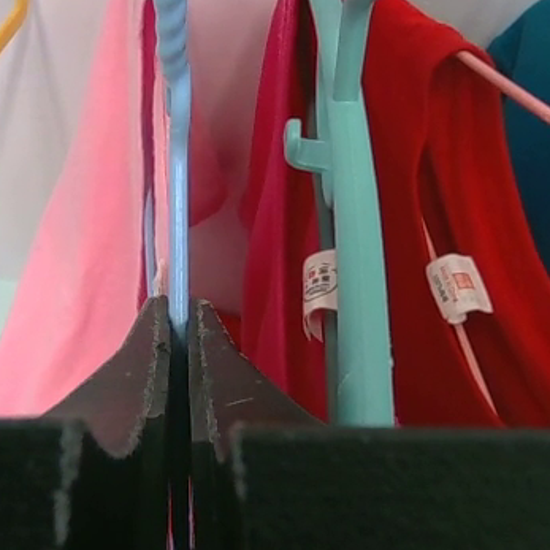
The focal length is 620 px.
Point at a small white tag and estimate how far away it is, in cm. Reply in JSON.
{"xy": [455, 279], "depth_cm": 25.2}
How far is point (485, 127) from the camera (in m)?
0.246
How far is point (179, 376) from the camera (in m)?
0.109
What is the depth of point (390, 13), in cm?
26.2
